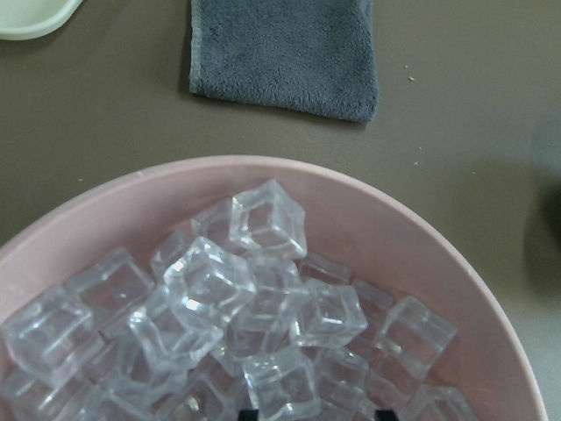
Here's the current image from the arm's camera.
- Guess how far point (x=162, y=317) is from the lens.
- Around 0.133 m
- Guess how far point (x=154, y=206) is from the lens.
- Around 0.137 m
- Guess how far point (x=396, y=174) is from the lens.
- Around 0.274 m
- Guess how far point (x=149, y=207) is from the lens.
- Around 0.136 m
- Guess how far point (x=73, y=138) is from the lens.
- Around 0.222 m
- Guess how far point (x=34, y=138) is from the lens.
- Around 0.216 m
